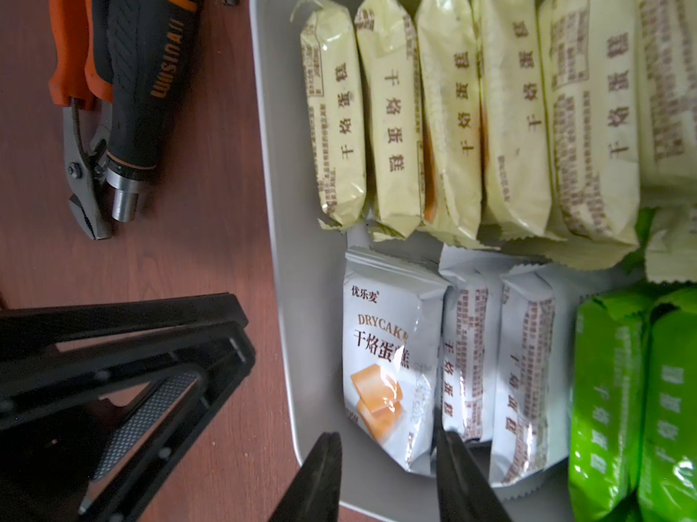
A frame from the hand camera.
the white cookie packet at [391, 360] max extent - 7.4 cm
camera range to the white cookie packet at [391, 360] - 12.3 cm
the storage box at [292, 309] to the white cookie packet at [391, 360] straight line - 4.3 cm
